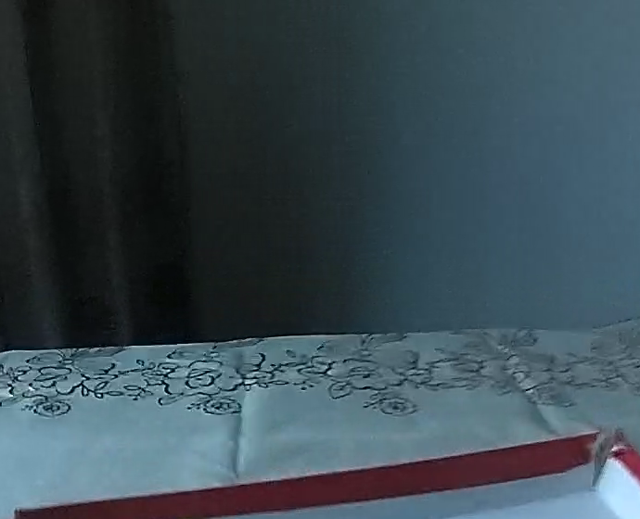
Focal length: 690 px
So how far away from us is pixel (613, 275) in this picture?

Roughly 105.0 centimeters.

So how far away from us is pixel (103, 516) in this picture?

Roughly 29.8 centimeters.

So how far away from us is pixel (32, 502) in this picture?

Roughly 34.1 centimeters.

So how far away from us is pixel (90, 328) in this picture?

Roughly 113.0 centimeters.

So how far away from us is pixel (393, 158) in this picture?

Roughly 112.7 centimeters.

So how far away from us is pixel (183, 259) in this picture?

Roughly 129.7 centimeters.

